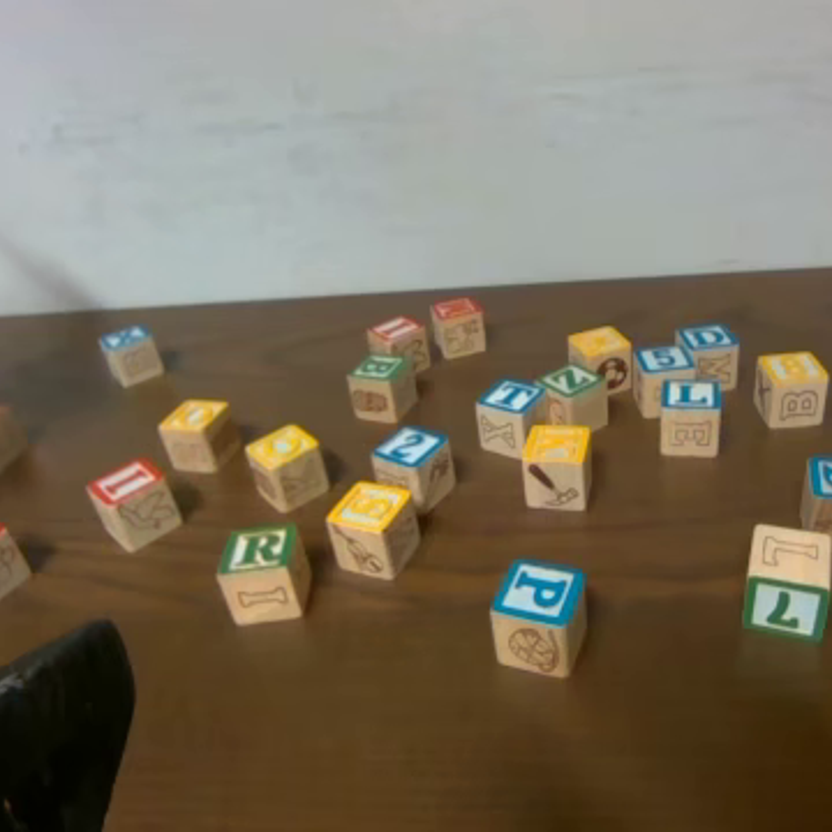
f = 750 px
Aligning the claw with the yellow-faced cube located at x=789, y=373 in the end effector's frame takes 15.3 centimetres to the right and 7.7 centimetres down.
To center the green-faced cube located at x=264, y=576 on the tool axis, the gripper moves 10.1 centimetres to the left and 12.3 centimetres down.
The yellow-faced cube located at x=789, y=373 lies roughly 35.0 centimetres from the fingertips.
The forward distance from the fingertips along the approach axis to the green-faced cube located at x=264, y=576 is 18.6 centimetres.
